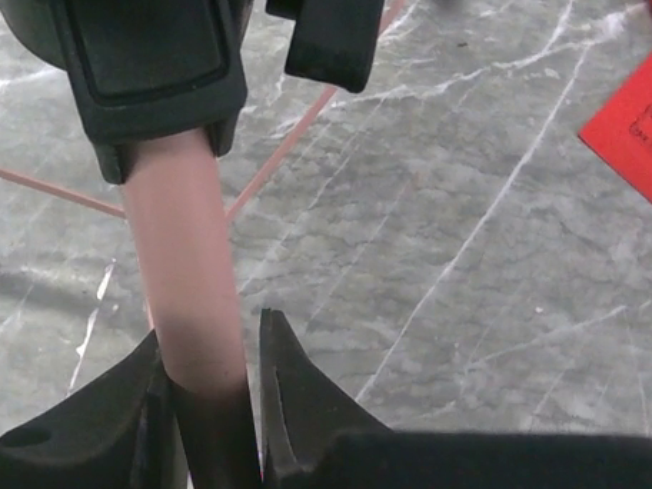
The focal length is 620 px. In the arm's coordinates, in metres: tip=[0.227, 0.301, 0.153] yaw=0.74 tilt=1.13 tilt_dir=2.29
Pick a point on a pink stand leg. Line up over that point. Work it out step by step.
Pink stand leg: at (170, 192)
Spot straight below the gripper: (227, 323)
Offset right in the picture: about -0.008 m
Offset up in the picture: about 0.012 m
Picture right, in the arm's axes = (cos(yaw), sin(yaw)) = (cos(0.74), sin(0.74)) = (0.738, 0.674)
Picture up, in the arm's axes = (-sin(yaw), cos(yaw)) = (-0.674, 0.738)
Move = offset right * picture right + offset up * picture up = -0.008 * (0.738, 0.674) + 0.012 * (-0.674, 0.738) = (-0.014, 0.003) m
Target = tip + move = (0.227, 0.301) + (-0.014, 0.003) = (0.213, 0.304) m
Distance to move = sqrt((-0.014)^2 + 0.003^2) = 0.014 m
Lined up before moving (within 0.02 m)? 0.014 < 0.02, so yes
